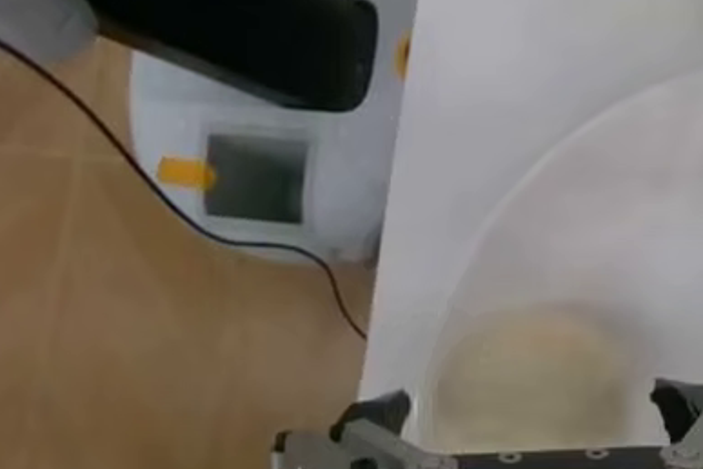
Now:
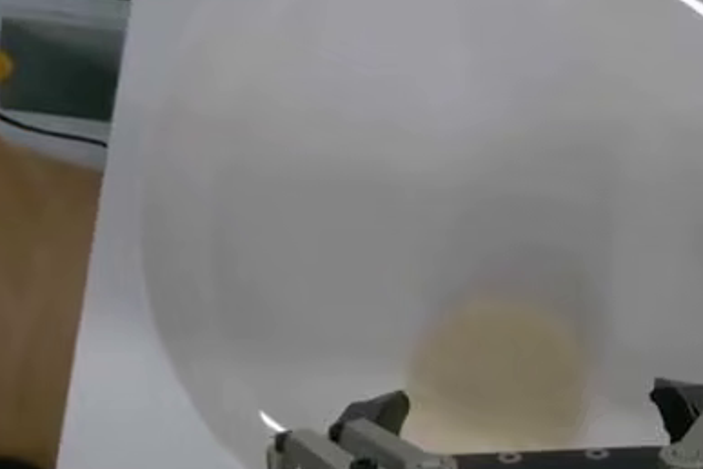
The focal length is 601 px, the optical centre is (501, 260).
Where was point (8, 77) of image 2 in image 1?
[212, 187]
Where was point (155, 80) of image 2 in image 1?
[412, 294]
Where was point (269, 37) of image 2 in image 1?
[536, 257]
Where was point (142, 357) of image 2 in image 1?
out of view
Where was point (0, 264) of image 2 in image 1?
[195, 343]
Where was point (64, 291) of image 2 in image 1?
[247, 369]
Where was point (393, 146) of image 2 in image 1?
[666, 367]
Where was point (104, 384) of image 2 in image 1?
out of view
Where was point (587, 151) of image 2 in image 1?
out of view
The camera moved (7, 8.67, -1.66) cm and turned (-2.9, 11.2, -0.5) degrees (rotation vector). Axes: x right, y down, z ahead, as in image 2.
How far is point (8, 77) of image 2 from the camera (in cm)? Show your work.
Same point in image 1: (212, 187)
Lens distortion: too large to triangulate
Depth ≈ 76.5 cm
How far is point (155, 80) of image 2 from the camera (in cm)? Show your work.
Same point in image 1: (412, 294)
Lens distortion: small
With the camera's turn undone = (412, 294) rotated by (2.9, -11.2, 0.5) degrees = (287, 263)
Parallax in y = 263 - 80 = 183 px
Pixels from centre = 263 - 260 = 3 px
Depth = (focal length × move down - pixels from centre × move ahead) / parallax = (601 × 8.67 - 3 × (-1.66)) / 183 = (5210.67 - (-4.98)) / 183 = 5215.65 / 183 = 28.5 cm
